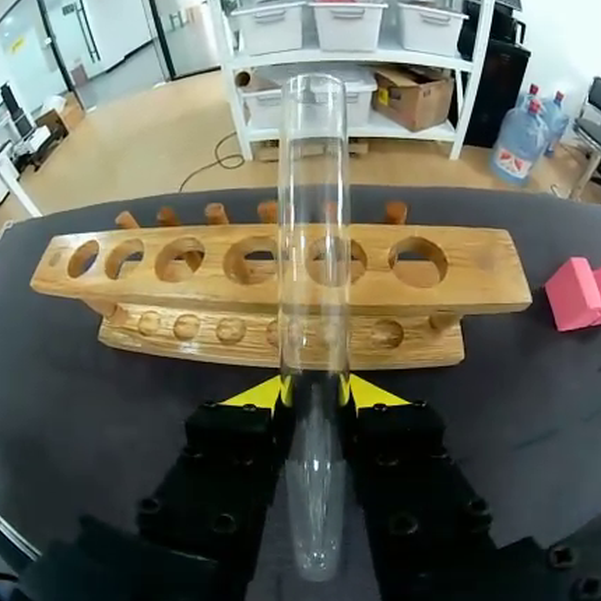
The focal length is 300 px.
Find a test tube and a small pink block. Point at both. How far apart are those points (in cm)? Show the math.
Test tube: at (312, 182), depth ~ 9.1 cm
Small pink block: at (576, 302), depth ~ 14.8 cm
Difference across the image ~ 18.5 cm
Depth difference = 14.8 - 9.1 = 5.7 cm
Straight-line distance = sqrt(difference across the image**2 + depth difference**2) = sqrt(18.5**2 + 5.7**2) = 19.4 cm
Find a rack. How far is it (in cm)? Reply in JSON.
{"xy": [380, 127], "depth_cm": 133.4}
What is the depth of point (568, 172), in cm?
144.6
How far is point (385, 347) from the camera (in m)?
0.159
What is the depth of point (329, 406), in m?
0.088
